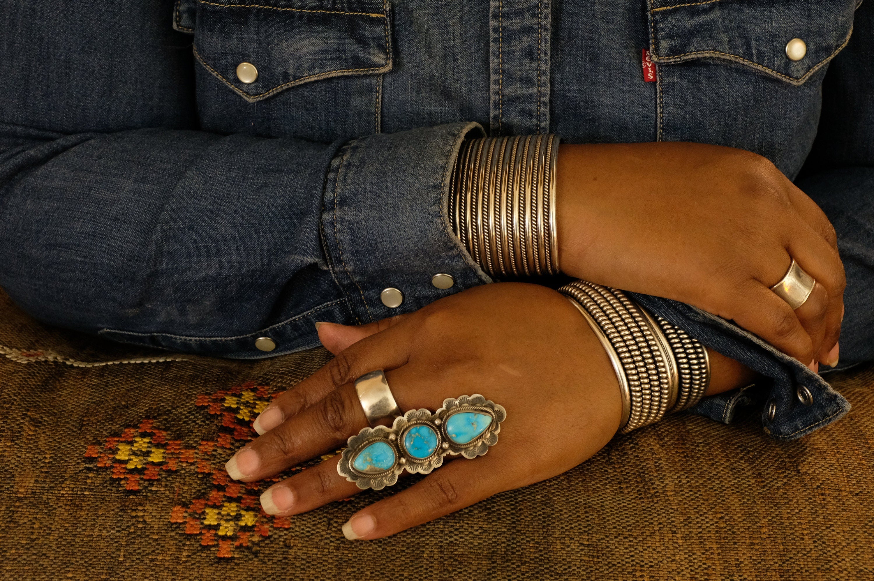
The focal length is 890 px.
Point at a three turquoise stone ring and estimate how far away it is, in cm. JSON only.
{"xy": [420, 441], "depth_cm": 35.4}
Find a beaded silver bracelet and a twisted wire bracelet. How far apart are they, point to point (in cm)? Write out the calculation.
Beaded silver bracelet: pixel (642, 354), depth ≈ 38.1 cm
Twisted wire bracelet: pixel (507, 204), depth ≈ 39.0 cm
Offset in the image plane ≈ 8.7 cm
Depth offset = 39.0 − 38.1 = 0.9 cm
Distance = √(offset in the image plane² + depth offset²) = √(8.7² + 0.9²) = 8.7 cm
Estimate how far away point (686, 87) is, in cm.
44.3
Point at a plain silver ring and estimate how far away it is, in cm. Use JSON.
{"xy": [376, 397], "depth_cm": 36.2}
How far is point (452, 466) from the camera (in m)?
0.36
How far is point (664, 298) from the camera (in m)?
0.39
